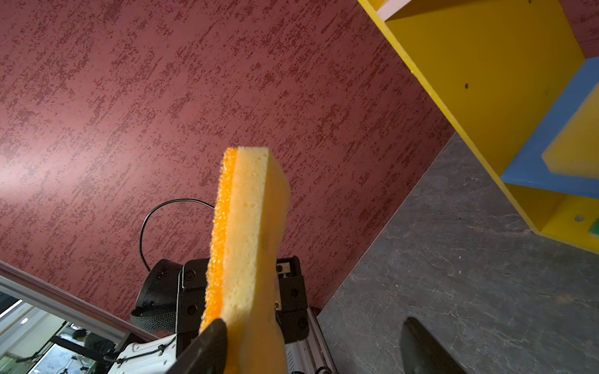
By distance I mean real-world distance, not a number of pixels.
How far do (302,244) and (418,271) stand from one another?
1.034 ft

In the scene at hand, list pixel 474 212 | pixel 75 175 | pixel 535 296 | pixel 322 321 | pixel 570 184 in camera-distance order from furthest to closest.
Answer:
pixel 322 321 > pixel 75 175 > pixel 474 212 > pixel 535 296 > pixel 570 184

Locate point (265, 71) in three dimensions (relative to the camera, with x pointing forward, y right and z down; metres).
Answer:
(0.618, -0.082, -0.266)

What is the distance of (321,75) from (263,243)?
61.6 centimetres

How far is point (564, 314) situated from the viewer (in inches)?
12.09

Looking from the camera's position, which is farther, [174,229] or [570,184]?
[174,229]

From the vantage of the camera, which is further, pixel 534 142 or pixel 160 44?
pixel 160 44

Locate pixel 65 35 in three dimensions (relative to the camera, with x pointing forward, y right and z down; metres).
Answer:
(0.518, -0.463, -0.282)

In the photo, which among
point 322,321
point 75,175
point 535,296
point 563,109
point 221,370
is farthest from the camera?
point 322,321

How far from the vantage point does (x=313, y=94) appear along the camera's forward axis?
2.139ft

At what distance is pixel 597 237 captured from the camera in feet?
1.007

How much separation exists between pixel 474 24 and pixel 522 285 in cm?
35.4

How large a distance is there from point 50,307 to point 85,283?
6.7 centimetres

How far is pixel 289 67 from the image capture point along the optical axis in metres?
0.629

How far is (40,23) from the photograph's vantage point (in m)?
0.506

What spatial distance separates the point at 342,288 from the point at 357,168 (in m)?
0.319

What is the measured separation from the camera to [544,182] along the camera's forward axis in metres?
0.284

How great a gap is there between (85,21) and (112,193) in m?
0.330

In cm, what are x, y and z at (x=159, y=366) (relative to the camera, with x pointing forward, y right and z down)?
(33.6, -18.6, 22.4)

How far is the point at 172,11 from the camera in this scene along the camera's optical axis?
0.556 metres

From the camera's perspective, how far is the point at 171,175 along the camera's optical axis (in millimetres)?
604

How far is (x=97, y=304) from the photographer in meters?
0.606
